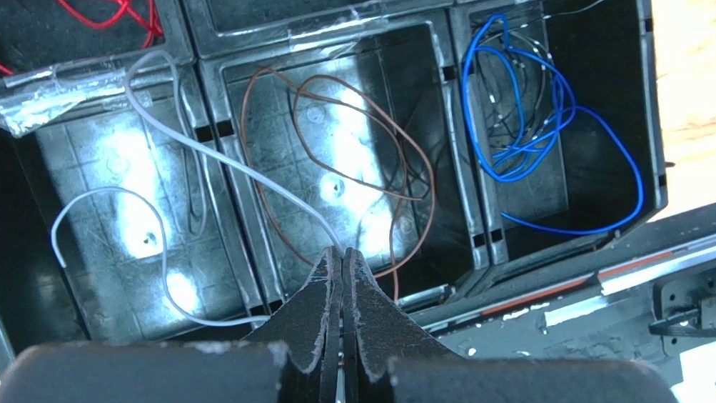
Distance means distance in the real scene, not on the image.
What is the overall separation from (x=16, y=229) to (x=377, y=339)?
232 millimetres

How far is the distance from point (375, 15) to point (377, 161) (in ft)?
0.373

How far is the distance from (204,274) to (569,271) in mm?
281

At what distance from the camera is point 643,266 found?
38.7 centimetres

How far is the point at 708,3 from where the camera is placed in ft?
1.173

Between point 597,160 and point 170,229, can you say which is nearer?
point 170,229

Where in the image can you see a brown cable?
[343, 156]

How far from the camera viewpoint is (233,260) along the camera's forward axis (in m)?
0.218

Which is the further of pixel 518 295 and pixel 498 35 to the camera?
pixel 518 295

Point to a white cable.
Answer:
[204, 151]

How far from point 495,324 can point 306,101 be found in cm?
21.8

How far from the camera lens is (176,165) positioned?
276 millimetres

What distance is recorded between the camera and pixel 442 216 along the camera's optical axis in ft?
0.885

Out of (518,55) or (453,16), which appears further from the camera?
(518,55)

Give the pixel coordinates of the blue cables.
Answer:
(522, 162)

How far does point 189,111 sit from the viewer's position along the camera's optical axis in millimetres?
202

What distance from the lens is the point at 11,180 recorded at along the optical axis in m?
0.236

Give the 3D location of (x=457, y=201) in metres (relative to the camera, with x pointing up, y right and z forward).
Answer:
(0.000, 0.053, 0.248)

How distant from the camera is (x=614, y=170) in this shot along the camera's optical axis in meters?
0.302

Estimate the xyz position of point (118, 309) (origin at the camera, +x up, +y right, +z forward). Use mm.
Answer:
(-66, -148, 281)
